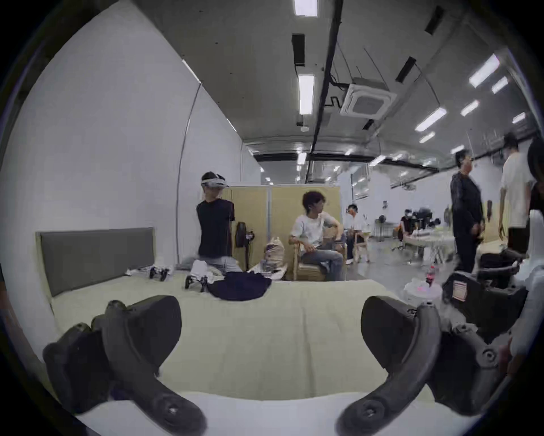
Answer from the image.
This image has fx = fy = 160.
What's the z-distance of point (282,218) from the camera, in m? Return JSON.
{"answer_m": 2.198}

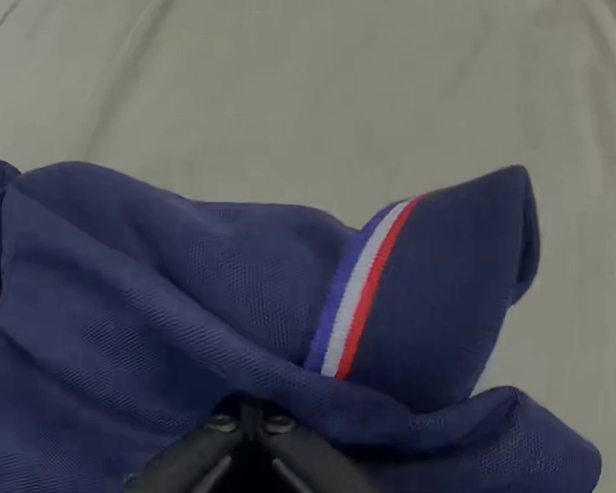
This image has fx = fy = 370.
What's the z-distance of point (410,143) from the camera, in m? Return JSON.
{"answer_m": 0.128}

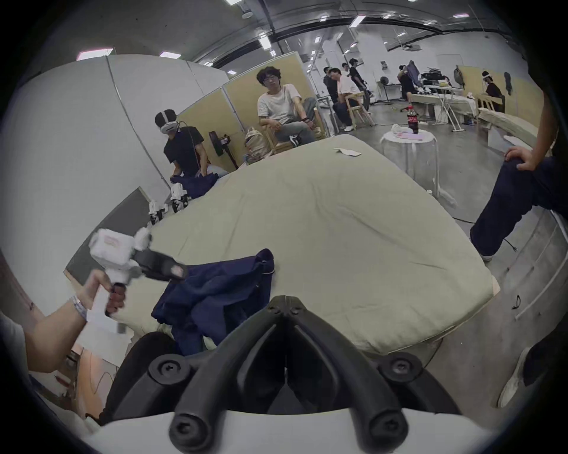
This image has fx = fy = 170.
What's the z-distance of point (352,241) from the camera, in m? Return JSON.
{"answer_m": 0.332}

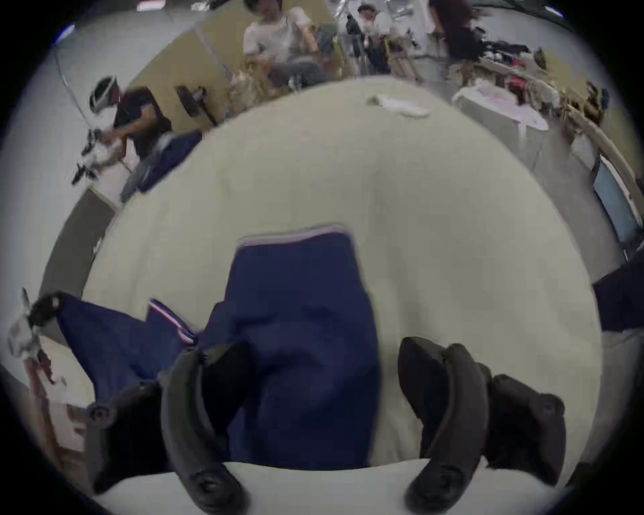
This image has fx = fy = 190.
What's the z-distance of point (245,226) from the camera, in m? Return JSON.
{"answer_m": 0.168}

